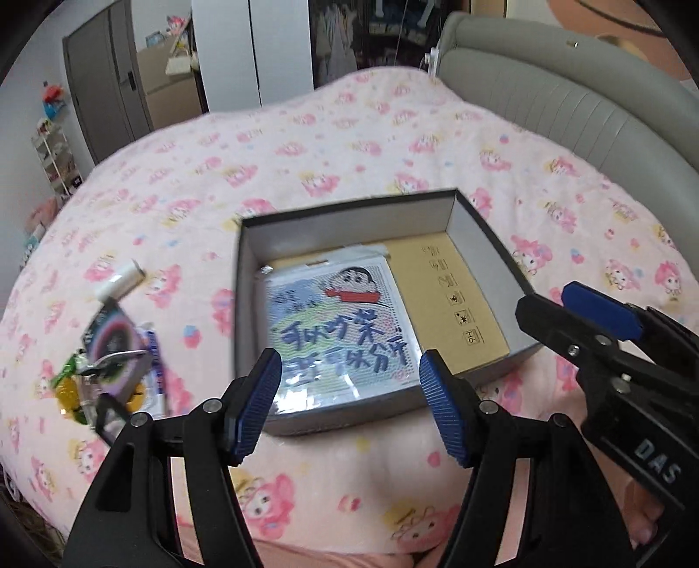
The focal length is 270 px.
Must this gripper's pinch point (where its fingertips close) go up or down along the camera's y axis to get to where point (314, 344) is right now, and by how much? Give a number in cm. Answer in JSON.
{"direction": "down", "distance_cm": 2.7}

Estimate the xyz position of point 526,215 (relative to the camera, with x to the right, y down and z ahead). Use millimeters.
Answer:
(327, -129, 402)

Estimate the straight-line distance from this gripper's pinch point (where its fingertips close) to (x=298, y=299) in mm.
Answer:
187

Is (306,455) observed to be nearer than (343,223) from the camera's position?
Yes

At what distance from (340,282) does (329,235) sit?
2.85 inches

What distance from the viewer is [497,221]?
40.9cm

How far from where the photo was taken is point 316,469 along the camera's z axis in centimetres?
23.5

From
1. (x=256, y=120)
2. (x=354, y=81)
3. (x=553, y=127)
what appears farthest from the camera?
(x=354, y=81)

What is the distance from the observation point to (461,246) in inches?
14.23

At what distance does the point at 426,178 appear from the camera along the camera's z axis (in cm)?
52.1

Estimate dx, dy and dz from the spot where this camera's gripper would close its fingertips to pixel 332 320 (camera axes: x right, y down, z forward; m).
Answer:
(-0.017, 0.003, 0.159)

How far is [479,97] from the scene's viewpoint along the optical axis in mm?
783

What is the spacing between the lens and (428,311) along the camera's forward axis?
1.033ft

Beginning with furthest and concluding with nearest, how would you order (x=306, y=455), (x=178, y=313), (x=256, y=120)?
(x=256, y=120) → (x=178, y=313) → (x=306, y=455)

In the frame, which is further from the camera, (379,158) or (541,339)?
(379,158)

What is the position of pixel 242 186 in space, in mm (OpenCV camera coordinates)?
(-224, -210, 514)

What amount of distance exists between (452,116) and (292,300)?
2.219ft

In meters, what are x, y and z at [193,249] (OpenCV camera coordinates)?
(-0.269, -0.063, 0.411)

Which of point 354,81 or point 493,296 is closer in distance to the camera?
point 493,296

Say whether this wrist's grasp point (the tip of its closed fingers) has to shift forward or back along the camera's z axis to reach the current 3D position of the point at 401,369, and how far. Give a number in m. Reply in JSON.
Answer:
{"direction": "forward", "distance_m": 0.129}

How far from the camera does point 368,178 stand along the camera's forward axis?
20.89 inches

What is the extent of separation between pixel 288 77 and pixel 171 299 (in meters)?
1.793

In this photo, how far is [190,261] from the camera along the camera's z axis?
39.3 cm

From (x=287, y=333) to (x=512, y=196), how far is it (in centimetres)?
47.3

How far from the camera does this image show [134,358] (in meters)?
0.255

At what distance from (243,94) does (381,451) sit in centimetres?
204.9

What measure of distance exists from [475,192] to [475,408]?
48.8 centimetres
